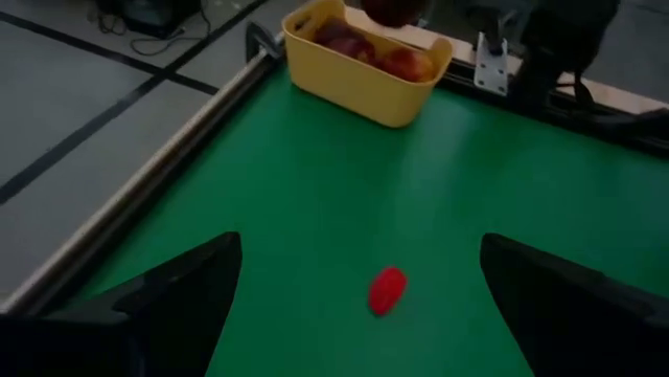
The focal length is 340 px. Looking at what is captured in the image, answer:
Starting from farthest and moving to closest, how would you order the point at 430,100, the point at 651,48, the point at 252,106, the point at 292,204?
the point at 651,48, the point at 430,100, the point at 252,106, the point at 292,204

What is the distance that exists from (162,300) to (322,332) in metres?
0.229

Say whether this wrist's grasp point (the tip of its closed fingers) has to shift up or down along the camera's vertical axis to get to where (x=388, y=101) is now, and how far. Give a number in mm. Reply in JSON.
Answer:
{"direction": "up", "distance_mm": 129}

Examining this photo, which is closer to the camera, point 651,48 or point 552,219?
point 552,219

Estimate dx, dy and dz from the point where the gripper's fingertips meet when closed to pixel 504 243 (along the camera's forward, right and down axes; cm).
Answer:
(-1.2, 3.8, -0.4)

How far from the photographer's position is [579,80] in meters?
0.478

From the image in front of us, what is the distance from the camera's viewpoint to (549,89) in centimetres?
47.9

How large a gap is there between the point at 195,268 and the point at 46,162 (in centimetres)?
170.8

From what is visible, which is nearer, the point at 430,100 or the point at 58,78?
the point at 430,100

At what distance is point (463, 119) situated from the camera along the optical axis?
1.570 feet

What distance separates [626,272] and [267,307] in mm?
370

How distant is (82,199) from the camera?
1.263 m

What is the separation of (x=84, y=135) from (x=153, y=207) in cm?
148.4

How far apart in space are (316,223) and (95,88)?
6.017 feet

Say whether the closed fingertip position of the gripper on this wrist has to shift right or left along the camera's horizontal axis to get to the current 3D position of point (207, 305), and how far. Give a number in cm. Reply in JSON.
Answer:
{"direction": "left", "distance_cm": 4.2}

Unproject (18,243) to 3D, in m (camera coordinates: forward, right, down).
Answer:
(1.130, -1.074, 0.173)

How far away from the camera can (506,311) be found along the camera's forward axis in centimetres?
9.5

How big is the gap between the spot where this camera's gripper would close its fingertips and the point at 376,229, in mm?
236

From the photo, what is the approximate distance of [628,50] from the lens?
2.722 m

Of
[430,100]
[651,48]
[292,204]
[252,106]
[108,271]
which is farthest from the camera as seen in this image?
[651,48]

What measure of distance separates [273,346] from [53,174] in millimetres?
1509

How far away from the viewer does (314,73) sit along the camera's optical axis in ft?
1.408

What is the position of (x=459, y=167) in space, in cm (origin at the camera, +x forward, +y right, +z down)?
(41.7, 15.1, -3.1)

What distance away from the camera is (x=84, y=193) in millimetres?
1283

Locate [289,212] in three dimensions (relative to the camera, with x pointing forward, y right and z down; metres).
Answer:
(0.342, -0.048, 0.020)

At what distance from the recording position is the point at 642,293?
0.068 meters

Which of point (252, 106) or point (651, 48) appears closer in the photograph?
point (252, 106)
